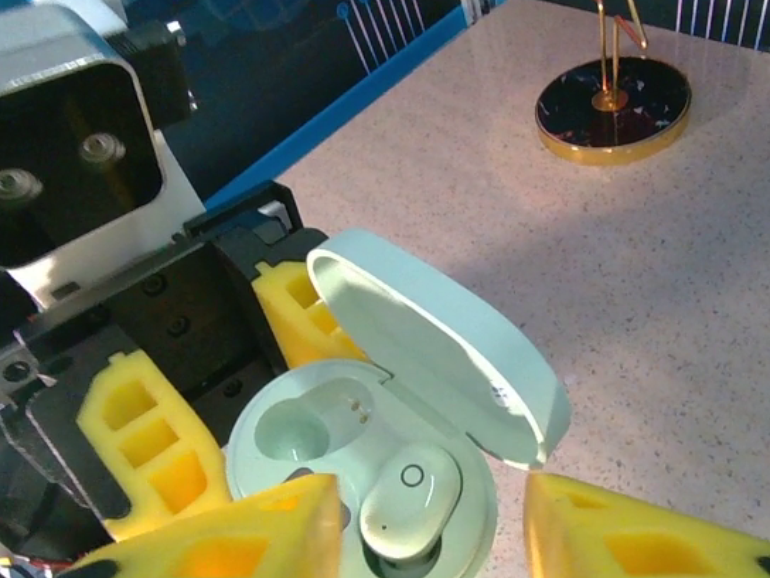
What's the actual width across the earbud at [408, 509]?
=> 1.4 cm
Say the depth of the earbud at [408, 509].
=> 9.6 cm
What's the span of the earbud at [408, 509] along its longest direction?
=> 2.1 cm
